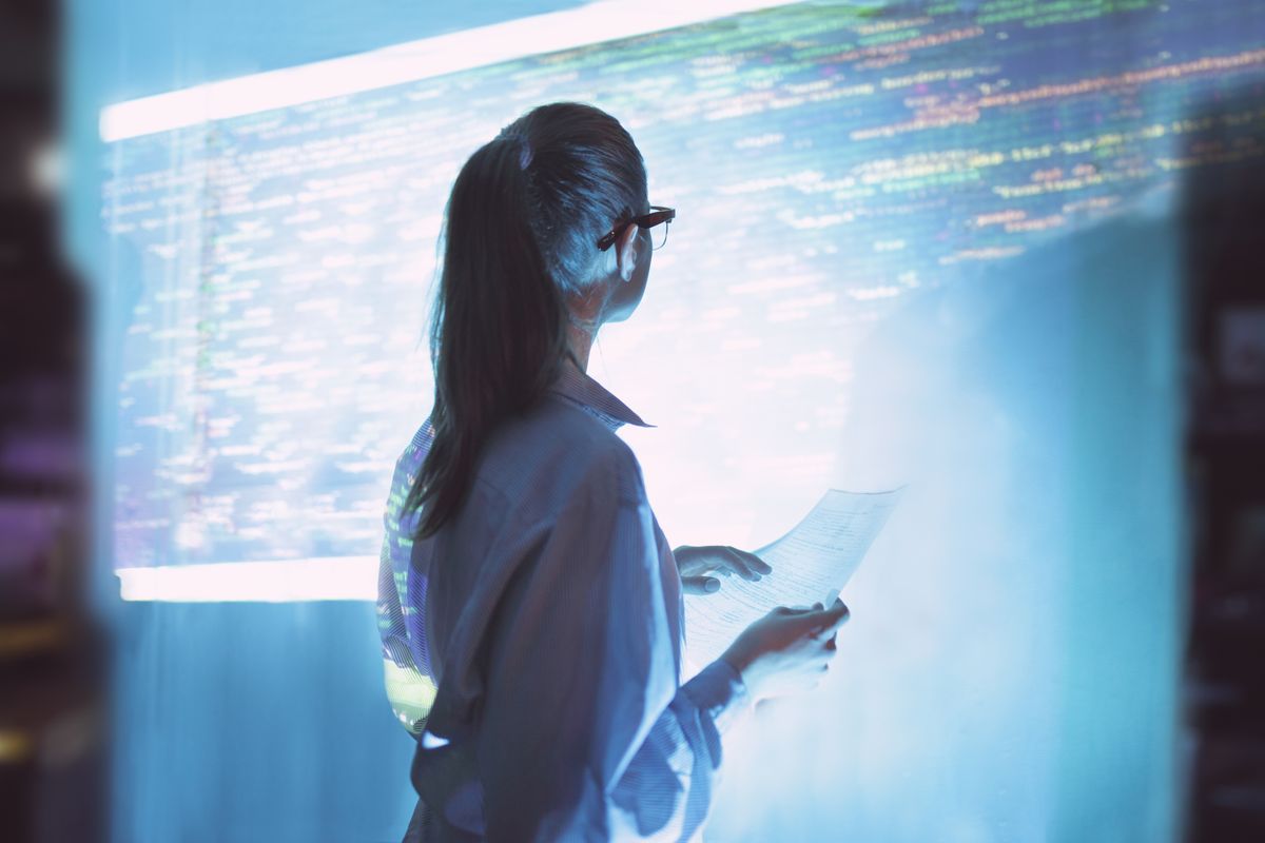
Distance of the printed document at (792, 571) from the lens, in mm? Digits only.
1338
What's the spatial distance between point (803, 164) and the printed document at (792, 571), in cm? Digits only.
53.3
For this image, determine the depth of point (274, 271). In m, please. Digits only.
1.808
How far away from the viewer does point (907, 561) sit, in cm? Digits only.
153.8
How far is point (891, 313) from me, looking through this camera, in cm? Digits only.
154.3
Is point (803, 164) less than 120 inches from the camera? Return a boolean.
True
